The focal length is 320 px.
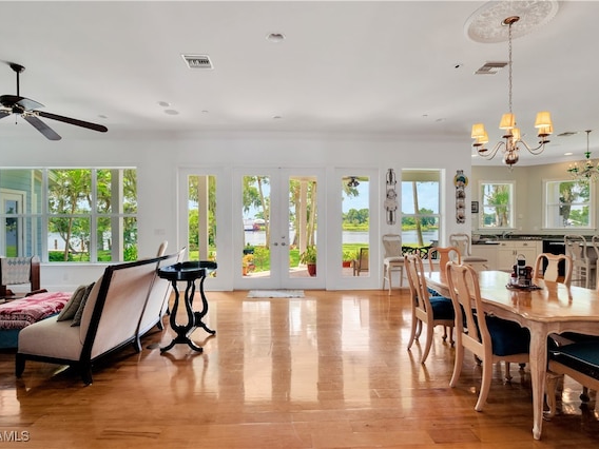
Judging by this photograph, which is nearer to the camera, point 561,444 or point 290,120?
point 561,444

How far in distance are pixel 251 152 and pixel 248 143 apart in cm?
17

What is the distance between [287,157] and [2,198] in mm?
5364

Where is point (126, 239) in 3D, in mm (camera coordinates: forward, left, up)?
(6047, 3358, -295)

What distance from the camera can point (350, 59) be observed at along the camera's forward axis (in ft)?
10.5

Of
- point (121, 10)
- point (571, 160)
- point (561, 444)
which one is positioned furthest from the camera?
point (571, 160)

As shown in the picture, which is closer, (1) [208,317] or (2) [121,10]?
(2) [121,10]

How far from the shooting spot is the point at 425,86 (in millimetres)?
3897

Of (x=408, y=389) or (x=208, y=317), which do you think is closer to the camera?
(x=408, y=389)

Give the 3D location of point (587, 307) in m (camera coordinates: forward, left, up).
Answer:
(2.09, -1.87, -0.54)

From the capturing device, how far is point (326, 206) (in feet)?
19.6

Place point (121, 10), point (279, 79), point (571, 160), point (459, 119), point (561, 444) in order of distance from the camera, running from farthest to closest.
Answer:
point (571, 160) > point (459, 119) > point (279, 79) > point (121, 10) > point (561, 444)

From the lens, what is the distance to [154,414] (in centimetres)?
214

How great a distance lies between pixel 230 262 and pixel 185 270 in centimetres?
278

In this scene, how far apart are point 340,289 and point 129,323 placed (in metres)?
3.86

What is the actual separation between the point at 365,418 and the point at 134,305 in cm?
221

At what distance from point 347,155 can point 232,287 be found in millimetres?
3297

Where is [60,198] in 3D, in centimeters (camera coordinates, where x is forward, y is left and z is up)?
(595, 456, 49)

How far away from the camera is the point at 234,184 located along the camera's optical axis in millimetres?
5893

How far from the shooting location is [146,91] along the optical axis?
13.0 feet

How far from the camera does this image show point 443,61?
3.26 metres

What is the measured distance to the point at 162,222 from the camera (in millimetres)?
5776

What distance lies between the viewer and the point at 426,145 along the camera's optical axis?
612 cm
